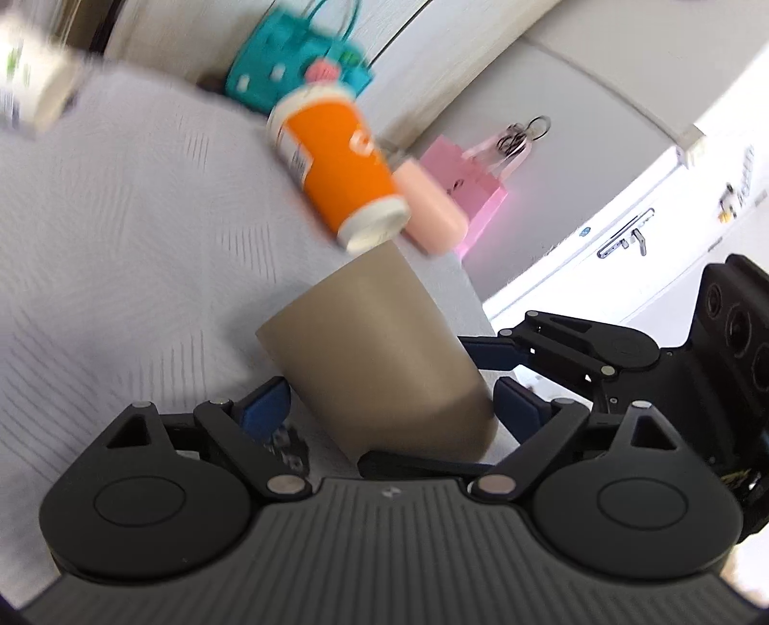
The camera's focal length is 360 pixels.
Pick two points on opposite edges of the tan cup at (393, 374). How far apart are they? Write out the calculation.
Physical span ≈ 6.5 cm
Endpoints: (321, 424), (453, 334)
Span in the image = √((453 − 321)² + (424 − 334)²) = 160 px
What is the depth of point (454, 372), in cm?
13.5
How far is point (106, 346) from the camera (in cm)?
11.6
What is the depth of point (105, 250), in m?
0.137
